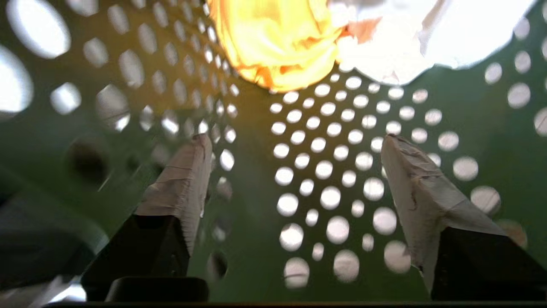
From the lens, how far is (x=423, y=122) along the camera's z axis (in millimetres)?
243
